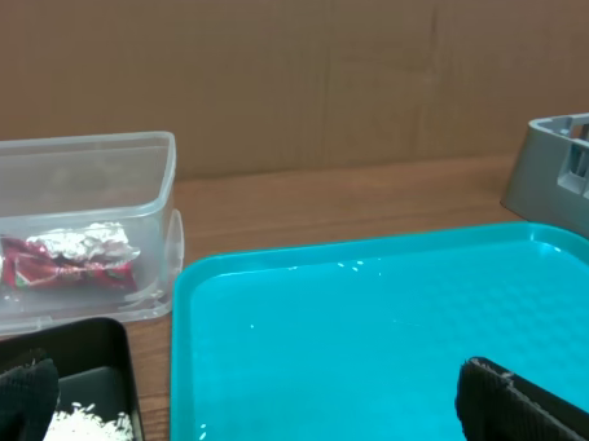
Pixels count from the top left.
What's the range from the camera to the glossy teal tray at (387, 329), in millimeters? Approx. 347 mm.
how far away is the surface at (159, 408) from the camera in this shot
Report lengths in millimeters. Approx. 277 mm.
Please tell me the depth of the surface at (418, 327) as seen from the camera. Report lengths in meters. Approx. 0.350 m.
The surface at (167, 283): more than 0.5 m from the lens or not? No.
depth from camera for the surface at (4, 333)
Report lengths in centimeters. Approx. 32.6 cm.
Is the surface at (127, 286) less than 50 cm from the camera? Yes.
